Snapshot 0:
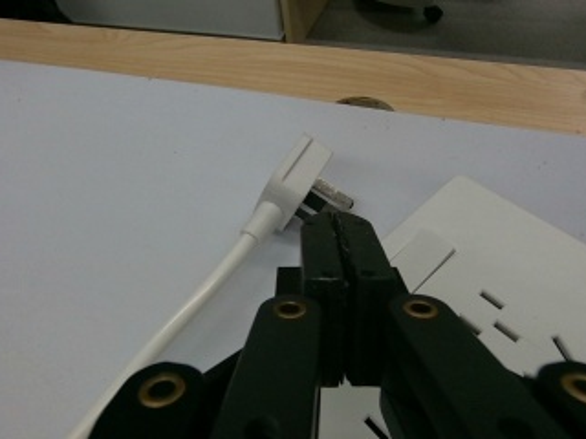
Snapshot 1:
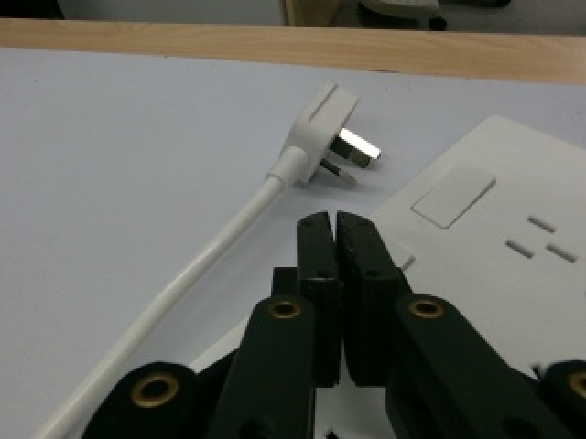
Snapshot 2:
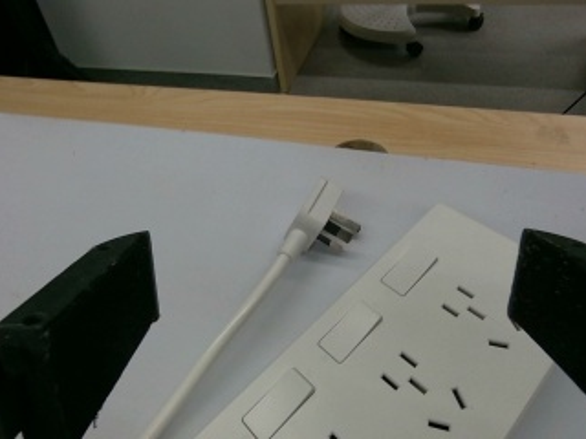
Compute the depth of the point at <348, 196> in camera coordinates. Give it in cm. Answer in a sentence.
Measured from the camera, the point at <348, 196> is 26.9 cm away.

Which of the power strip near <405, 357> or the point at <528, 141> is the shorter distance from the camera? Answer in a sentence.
Checking the power strip near <405, 357> against the point at <528, 141>, the one with less depth is the power strip near <405, 357>.

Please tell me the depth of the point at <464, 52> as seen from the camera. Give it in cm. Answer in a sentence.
The point at <464, 52> sits 159.4 cm from the camera.

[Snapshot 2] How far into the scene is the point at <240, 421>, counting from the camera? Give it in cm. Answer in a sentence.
From the lens, the point at <240, 421> is about 15.8 cm away.

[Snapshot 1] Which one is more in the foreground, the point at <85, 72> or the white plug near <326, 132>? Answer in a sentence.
Between the point at <85, 72> and the white plug near <326, 132>, the one more in the foreground is the white plug near <326, 132>.

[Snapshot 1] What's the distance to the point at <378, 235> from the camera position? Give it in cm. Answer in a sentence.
Looking through the camera, the point at <378, 235> is about 9.1 cm away.

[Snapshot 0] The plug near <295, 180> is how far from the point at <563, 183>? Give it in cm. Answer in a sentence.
Going straight from the point at <563, 183> to the plug near <295, 180> covers 13.0 cm.

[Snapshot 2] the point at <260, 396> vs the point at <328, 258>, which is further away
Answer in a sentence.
From the camera's viewpoint, the farther of the point at <260, 396> and the point at <328, 258> is the point at <328, 258>.

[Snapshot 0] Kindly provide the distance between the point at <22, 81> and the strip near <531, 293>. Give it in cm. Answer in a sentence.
The distance separating the point at <22, 81> and the strip near <531, 293> is roughly 35.5 cm.

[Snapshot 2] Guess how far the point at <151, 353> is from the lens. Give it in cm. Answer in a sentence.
The point at <151, 353> has a depth from the camera of 20.9 cm.

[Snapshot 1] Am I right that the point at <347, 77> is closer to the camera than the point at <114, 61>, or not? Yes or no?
yes

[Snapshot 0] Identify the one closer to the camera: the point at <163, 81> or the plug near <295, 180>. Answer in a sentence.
Of the point at <163, 81> and the plug near <295, 180>, nearest the camera position is the plug near <295, 180>.

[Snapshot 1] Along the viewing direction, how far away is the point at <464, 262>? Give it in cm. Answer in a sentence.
The point at <464, 262> lies at roughly 11.5 cm from the camera.

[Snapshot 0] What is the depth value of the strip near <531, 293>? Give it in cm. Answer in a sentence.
The z-distance from the camera to the strip near <531, 293> is 13.0 cm.

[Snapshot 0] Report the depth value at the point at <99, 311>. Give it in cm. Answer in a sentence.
The point at <99, 311> lies at roughly 17.2 cm from the camera.

